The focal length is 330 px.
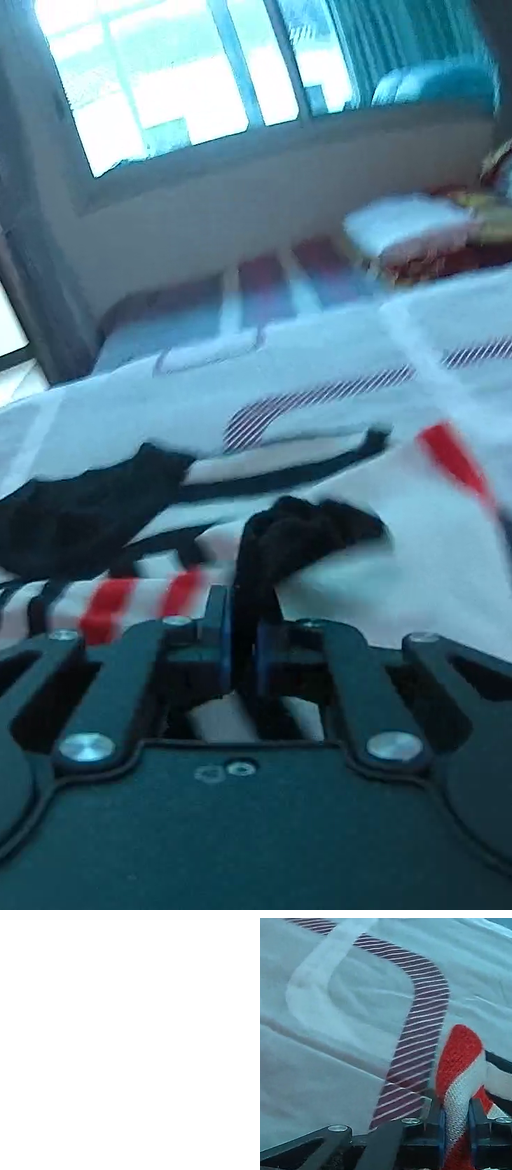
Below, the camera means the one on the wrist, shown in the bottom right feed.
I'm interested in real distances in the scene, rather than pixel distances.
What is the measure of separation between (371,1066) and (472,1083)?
0.062 meters

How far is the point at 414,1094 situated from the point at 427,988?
79mm

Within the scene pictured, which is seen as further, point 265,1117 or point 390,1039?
point 390,1039

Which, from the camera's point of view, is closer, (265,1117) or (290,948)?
(265,1117)

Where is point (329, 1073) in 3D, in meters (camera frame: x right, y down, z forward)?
(-0.031, 0.016, 0.175)

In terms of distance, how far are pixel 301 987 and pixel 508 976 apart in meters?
0.165

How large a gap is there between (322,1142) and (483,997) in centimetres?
17.3

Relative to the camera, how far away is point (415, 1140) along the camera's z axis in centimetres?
9.9

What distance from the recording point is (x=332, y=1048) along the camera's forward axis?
181 mm

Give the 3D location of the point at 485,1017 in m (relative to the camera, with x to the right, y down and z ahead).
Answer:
(0.065, -0.018, 0.213)

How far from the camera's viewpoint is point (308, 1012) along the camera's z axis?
0.184m

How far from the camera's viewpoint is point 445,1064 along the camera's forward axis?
0.146 meters

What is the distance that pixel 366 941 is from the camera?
0.783 ft

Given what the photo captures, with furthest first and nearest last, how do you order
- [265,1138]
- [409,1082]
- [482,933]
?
1. [482,933]
2. [409,1082]
3. [265,1138]

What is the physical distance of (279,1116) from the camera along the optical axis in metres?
0.156

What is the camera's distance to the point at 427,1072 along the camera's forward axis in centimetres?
18.2

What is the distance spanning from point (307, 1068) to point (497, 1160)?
0.112 metres

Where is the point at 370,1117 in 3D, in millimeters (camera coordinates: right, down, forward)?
(-9, 37, 167)

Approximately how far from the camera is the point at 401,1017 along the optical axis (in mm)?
198

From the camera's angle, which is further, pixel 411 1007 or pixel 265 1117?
pixel 411 1007

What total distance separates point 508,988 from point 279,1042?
0.174 m

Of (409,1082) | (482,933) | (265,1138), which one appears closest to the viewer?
(265,1138)

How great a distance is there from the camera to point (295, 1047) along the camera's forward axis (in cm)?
17.5
